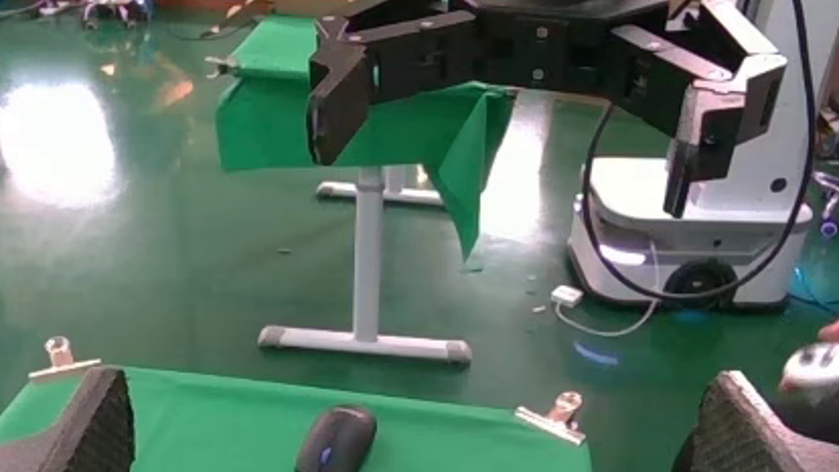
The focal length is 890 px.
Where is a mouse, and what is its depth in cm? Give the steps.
Position in the image: (337, 444)
Endpoints: (308, 431), (366, 460)
Span in the image = sqrt((366 - 308)^2 + (460 - 431)^2) = 65 px
Physical span: about 6.3 cm
Distance from the camera = focal length * physical span / span in the image = 890 * 6.3 / 65 = 86.3 cm
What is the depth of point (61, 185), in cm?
311.4
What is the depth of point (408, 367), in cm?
223.5
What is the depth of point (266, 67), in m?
1.745
